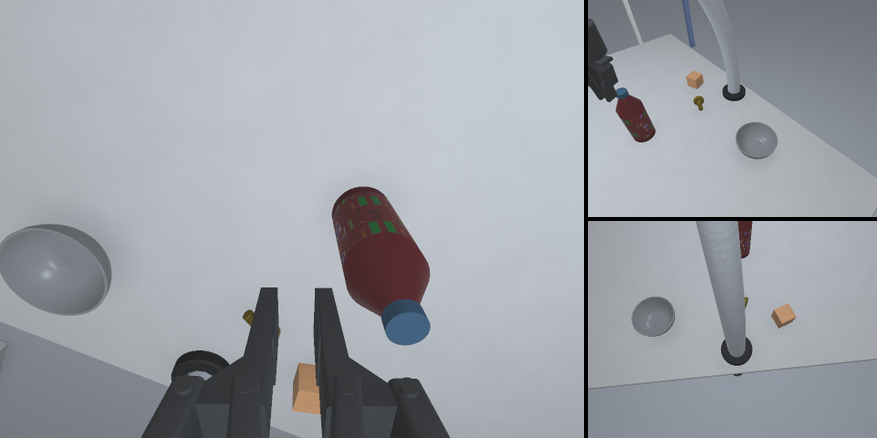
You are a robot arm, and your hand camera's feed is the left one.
1. So how far away from us is the block at 306,389 in this picture? Use centimeters.
45.8 cm
2. Is the bowl at 56,268 at a shallower depth than the bottle at 382,263? Reply YES or NO.
NO
3. Distance between the spot at 437,242 and the bowl at 56,268 please
Use centimeters.
48.7 cm
4. Quick one: depth of the spot at 388,38? Use centimeters.
30.6 cm
5. Range to the spot at 308,321? Use centimeters.
46.0 cm
6. Distance of the block at 306,389 relative to the spot at 388,38? Use centimeters.
44.5 cm
7. camera to the spot at 519,320 distance pls
Use centimeters.
45.2 cm
